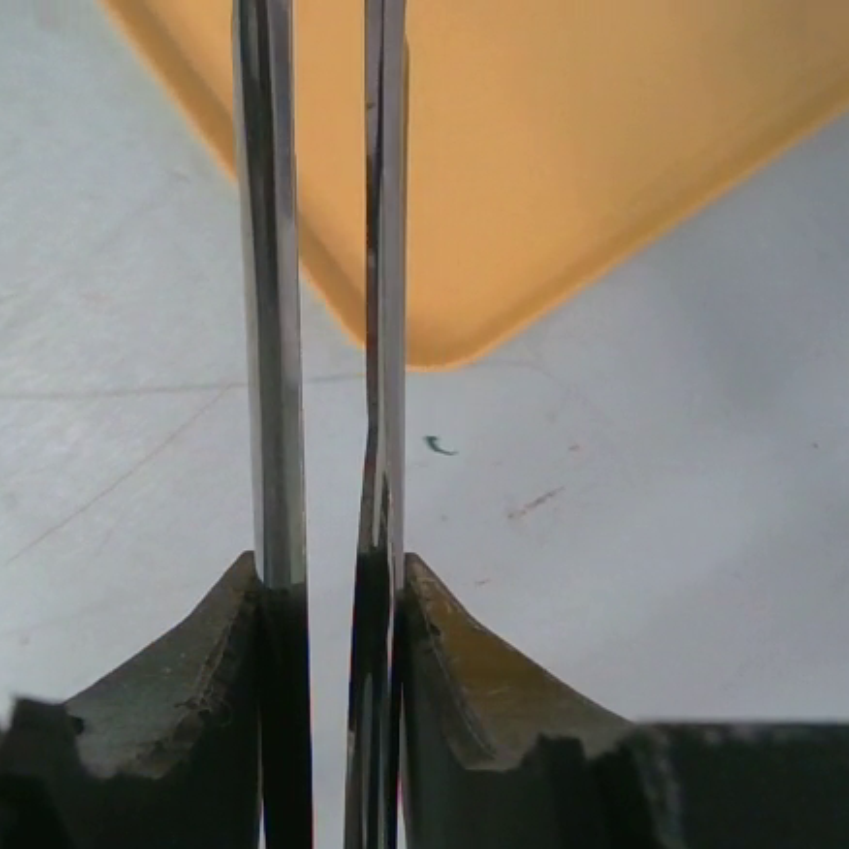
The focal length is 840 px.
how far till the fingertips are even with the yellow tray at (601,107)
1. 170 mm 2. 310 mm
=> 1
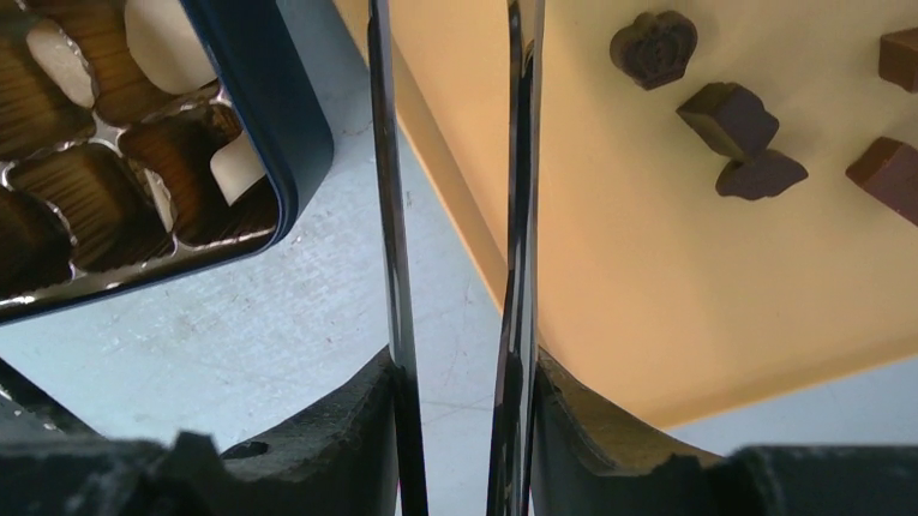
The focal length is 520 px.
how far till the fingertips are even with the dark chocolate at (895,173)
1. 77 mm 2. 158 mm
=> 1
